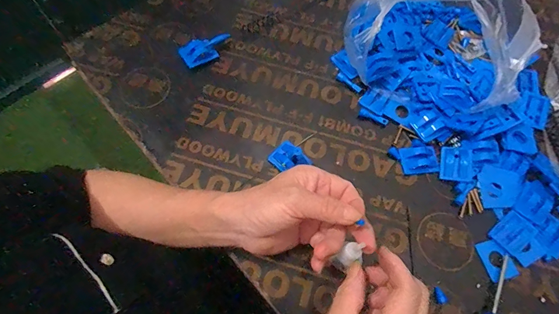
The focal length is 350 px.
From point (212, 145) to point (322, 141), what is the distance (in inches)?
5.39

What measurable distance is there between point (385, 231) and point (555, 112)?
0.951 feet

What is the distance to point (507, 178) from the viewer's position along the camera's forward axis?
409 millimetres

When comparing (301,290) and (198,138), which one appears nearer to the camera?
(301,290)

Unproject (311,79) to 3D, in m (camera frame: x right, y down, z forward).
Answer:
(0.043, -0.105, 0.470)

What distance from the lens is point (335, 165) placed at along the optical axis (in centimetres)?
41.8

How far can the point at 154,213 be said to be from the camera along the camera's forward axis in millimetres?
339

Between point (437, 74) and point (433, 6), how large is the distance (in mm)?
123

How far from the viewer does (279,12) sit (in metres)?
0.51

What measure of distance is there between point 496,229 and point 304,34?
0.35 m

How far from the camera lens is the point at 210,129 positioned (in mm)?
433

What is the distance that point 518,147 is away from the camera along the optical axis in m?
0.42

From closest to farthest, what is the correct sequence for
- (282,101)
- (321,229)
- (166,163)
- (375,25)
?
1. (321,229)
2. (375,25)
3. (166,163)
4. (282,101)

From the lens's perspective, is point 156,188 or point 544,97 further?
point 544,97

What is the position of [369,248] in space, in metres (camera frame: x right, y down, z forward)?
(0.079, 0.081, 0.304)

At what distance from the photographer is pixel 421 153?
0.42m

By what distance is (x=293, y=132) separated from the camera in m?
0.43

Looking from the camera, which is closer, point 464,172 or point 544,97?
point 464,172

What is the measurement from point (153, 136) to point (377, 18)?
0.29 meters

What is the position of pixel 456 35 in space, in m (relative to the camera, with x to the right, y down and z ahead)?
(0.257, -0.177, 0.503)

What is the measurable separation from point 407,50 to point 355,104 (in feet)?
0.36

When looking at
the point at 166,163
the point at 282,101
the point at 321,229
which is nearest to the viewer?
the point at 321,229

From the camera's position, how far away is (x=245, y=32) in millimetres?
491
